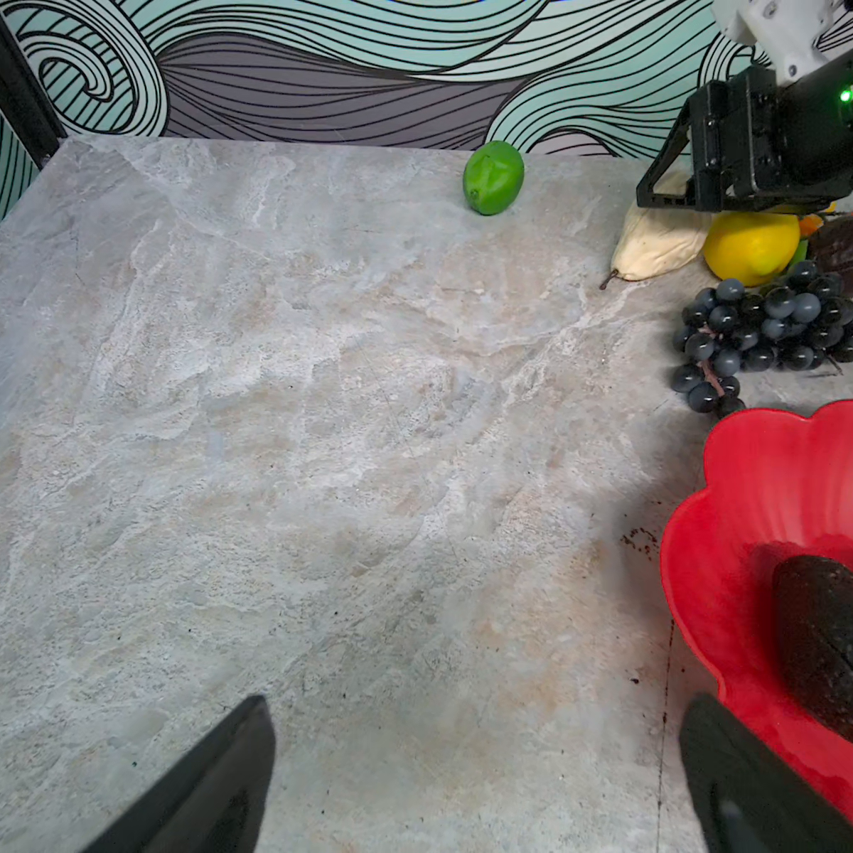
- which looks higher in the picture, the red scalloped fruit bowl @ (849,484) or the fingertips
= the red scalloped fruit bowl @ (849,484)
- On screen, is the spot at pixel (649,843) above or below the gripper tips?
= below
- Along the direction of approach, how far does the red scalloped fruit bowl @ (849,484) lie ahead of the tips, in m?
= 0.181
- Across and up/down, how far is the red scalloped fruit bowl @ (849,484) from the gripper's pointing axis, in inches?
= right by 8.8; down by 2.6
